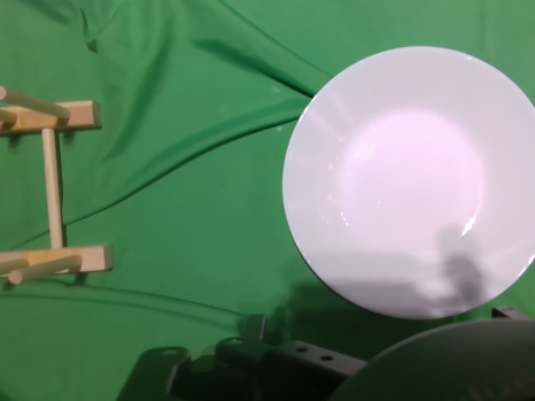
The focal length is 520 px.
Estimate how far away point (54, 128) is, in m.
0.413
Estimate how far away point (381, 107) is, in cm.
41.0
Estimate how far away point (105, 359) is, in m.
0.428
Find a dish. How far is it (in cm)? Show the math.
Position in the image: (419, 170)
Edge pixels: (419, 47), (419, 317)
Apparent span = 317 - 47 = 270 px
Real span: about 20.6 cm
Distance = focal length * real span / apparent span = 520 * 20.6 / 270 = 39.7 cm
